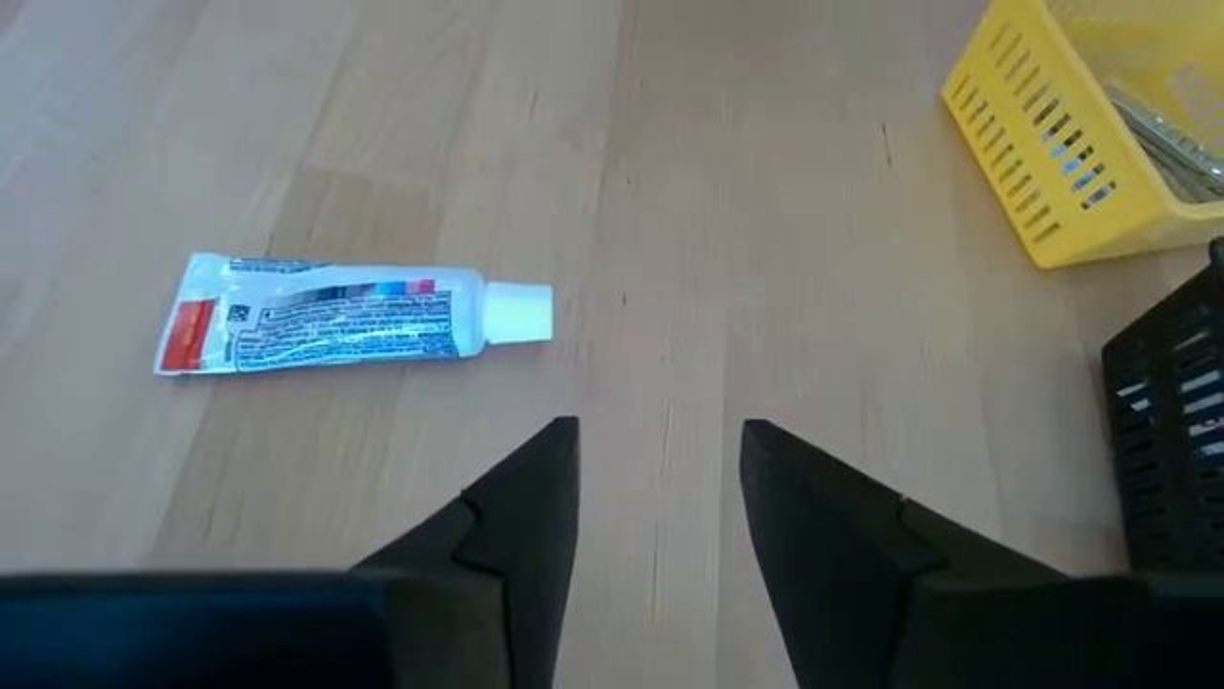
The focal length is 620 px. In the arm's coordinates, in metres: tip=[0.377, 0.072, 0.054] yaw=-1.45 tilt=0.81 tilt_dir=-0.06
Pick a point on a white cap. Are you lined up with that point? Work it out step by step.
White cap: at (517, 303)
Spot straight below the gripper: (602, 512)
Gap right in the image ≈ -0.028 m
Gap up in the image ≈ 0.054 m
Image right, in the arm's axes = (cos(yaw), sin(yaw)) = (cos(-1.45), sin(-1.45)) = (0.121, -0.993)
Image up, in the arm's axes = (-sin(yaw), cos(yaw)) = (0.993, 0.121)
Move = gap right · image right + gap up · image up = -0.028 · (0.121, -0.993) + 0.054 · (0.993, 0.121) = (0.050, 0.034) m
New position = tip + move = (0.377, 0.072) + (0.050, 0.034) = (0.427, 0.106) m
Distance to move = √(0.050² + 0.034²) = 0.060 m
Lined up (within 0.02 m)? 0.060 ≥ 0.02, so no
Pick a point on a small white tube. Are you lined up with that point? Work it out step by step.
Small white tube: at (270, 314)
Spot straight below the gripper: (602, 512)
Gap right in the image ≈ -0.093 m
Gap up in the image ≈ 0.047 m
Image right, in the arm's axes = (cos(yaw), sin(yaw)) = (cos(-1.45), sin(-1.45)) = (0.121, -0.993)
Image up, in the arm's axes = (-sin(yaw), cos(yaw)) = (0.993, 0.121)
Move = gap right · image right + gap up · image up = -0.093 · (0.121, -0.993) + 0.047 · (0.993, 0.121) = (0.035, 0.098) m
New position = tip + move = (0.377, 0.072) + (0.035, 0.098) = (0.412, 0.170) m
Distance to move = √(0.035² + 0.098²) = 0.104 m
Lined up (within 0.02 m)? 0.104 ≥ 0.02, so no
